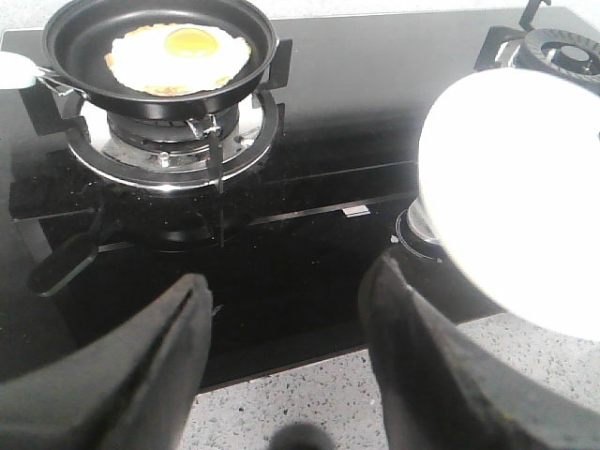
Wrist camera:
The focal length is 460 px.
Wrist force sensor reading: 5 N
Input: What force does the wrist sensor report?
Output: The wrist sensor reports a force of 5 N.
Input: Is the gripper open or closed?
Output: The gripper is open, as there is a wide gap between its two fingers.
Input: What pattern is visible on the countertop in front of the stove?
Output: The countertop has a speckled pattern of dark flecks on a light grey surface.
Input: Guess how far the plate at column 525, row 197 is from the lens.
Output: ~10.7 inches
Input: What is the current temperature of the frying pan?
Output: Cannot be determined from the photo.
